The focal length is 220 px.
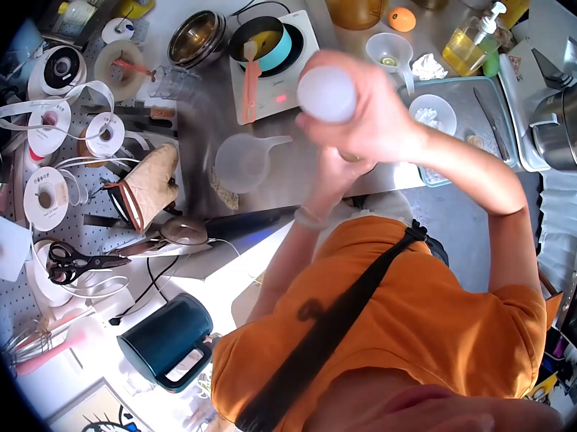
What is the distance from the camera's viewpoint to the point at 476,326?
12.8 centimetres

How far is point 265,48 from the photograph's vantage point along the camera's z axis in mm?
514

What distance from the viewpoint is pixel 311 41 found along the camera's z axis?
47.4 centimetres

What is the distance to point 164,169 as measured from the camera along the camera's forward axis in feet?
1.59

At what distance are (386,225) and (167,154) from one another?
539mm

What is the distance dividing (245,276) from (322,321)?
1.582ft

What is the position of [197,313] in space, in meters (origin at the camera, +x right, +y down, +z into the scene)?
(-0.240, 0.253, 0.504)

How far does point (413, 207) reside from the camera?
121.1cm

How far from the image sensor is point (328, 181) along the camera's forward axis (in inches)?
13.44

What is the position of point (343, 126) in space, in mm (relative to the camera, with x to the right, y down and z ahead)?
(39, -64, 145)

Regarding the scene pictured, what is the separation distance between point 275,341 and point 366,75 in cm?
24.9

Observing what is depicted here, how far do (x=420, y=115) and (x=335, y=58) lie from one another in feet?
1.51

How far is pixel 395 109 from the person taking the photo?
0.445 ft

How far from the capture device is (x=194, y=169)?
0.79 metres

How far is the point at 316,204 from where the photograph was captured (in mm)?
359

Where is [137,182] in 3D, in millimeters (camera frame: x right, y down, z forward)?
(-342, -71, 411)
